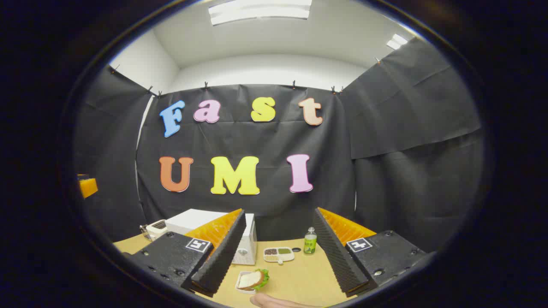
**How far does the green bottle at (x=310, y=242) lie from the point of view of this shot?**
Roughly 54.7 cm

**Depth estimate for the point at (x=332, y=126), please.**
Roughly 103.4 cm

**Say how much deeper the point at (x=196, y=149) sits than the microwave at (x=195, y=220).**
Roughly 38.0 cm

**What is the depth value of the point at (x=332, y=106)?**
Roughly 106.4 cm

**Which sits closer to the camera, the point at (x=356, y=144) or the point at (x=374, y=211), in this frame?**
The point at (x=374, y=211)

**camera to the point at (x=248, y=202) distance pls**
Roughly 91.0 cm

**The green bottle at (x=310, y=242) from the microwave at (x=195, y=220), distance?**
Roughly 60.5 cm

